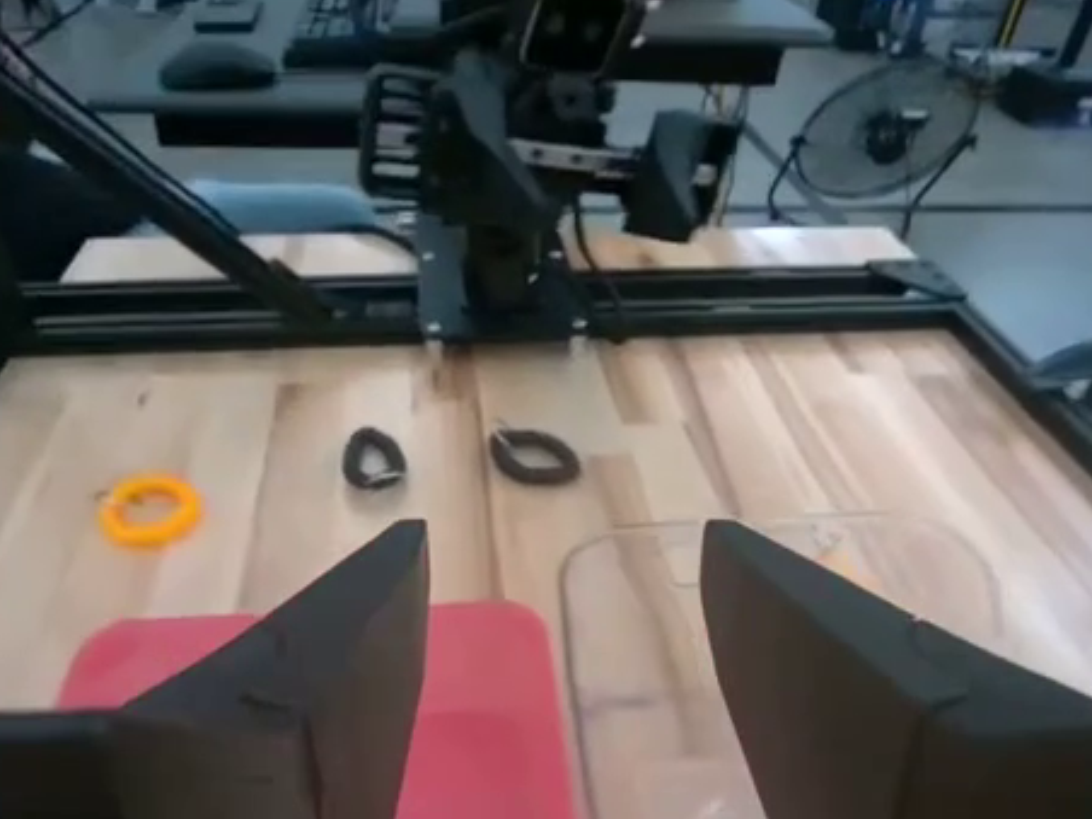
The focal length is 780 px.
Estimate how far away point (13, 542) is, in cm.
43.0
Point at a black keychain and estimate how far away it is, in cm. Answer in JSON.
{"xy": [368, 440], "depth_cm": 49.8}
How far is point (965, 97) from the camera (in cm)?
252.5
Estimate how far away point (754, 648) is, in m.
0.088
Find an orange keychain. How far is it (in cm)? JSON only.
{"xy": [143, 486], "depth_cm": 46.2}
